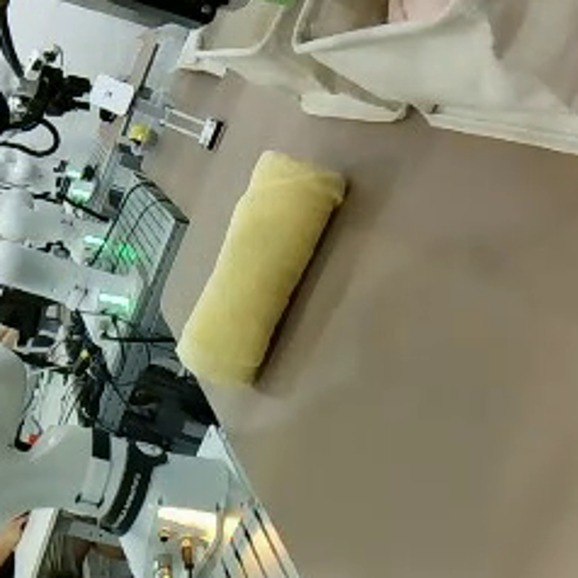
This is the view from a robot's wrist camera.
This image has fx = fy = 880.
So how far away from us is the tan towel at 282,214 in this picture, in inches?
28.7 in, roughly.
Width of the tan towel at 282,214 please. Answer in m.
Best guess: 0.070 m.
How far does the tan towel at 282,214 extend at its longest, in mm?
close to 209 mm
